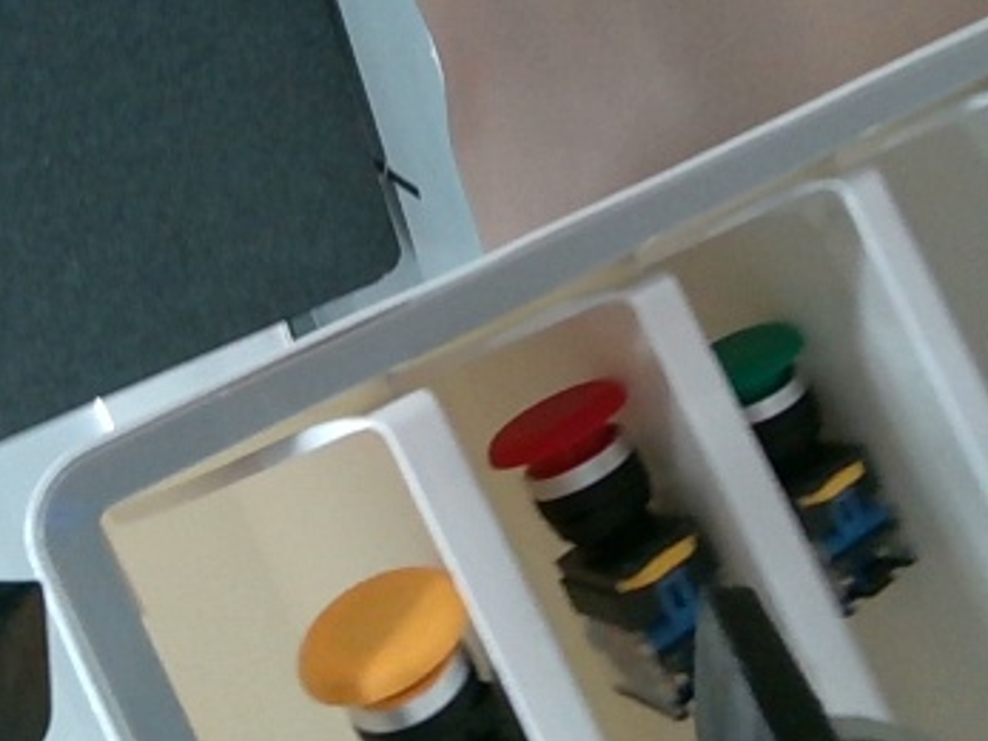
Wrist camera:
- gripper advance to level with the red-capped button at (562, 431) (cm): 10.7
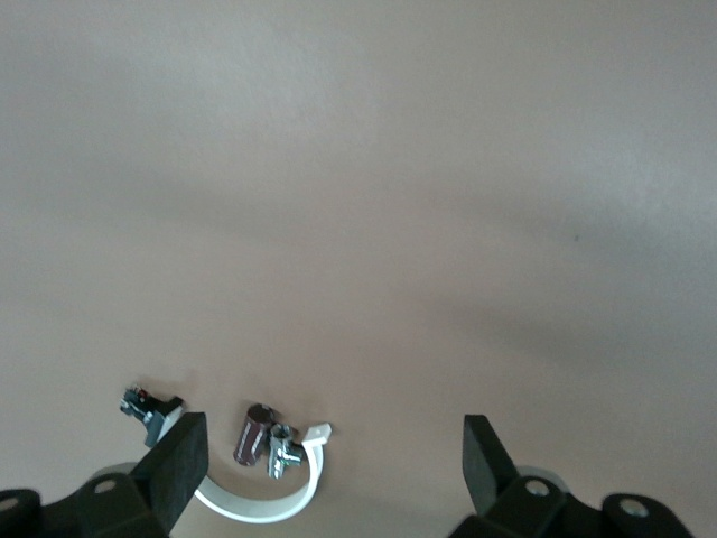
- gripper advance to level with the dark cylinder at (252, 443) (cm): 27.7
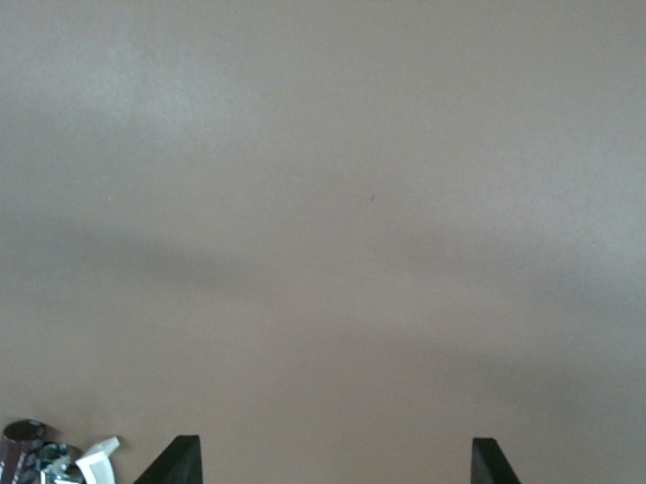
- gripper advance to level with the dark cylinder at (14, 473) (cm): 20.8
